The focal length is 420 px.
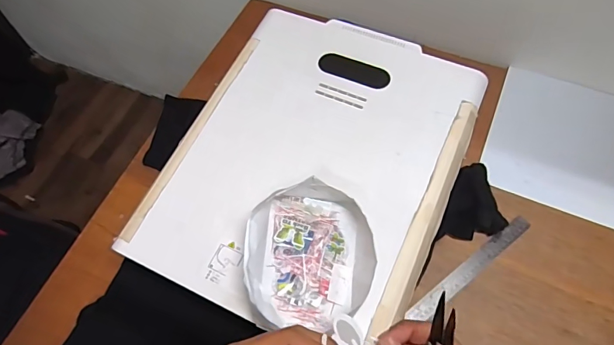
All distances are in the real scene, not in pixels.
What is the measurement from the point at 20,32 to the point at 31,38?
0.05 meters

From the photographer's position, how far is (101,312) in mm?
662

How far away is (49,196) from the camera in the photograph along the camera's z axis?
1.71 metres

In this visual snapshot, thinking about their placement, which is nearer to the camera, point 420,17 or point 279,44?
point 279,44

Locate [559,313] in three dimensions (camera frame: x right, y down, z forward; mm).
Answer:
(400, 223, 686)

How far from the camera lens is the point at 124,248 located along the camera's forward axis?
0.59m

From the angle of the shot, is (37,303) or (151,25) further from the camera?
(151,25)

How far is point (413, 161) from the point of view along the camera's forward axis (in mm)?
627

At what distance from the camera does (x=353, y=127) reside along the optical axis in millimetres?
666

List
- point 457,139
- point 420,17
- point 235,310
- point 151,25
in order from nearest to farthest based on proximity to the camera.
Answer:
1. point 235,310
2. point 457,139
3. point 420,17
4. point 151,25

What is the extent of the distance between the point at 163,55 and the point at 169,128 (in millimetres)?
1275

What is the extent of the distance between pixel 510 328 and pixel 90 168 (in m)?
1.74

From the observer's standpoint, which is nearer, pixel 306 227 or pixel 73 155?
pixel 306 227

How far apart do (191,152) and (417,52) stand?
0.41m

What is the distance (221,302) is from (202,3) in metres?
1.86

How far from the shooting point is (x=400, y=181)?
618mm

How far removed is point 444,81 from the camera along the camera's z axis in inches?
27.05

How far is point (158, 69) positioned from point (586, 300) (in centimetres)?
188.9

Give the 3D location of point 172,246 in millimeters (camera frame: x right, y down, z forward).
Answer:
(-194, 106, 604)

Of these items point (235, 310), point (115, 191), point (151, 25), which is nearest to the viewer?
point (235, 310)

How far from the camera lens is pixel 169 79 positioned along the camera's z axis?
6.671ft

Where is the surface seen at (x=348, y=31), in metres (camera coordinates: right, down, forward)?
(0.073, -0.250, 0.751)

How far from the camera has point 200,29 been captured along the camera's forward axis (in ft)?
6.83
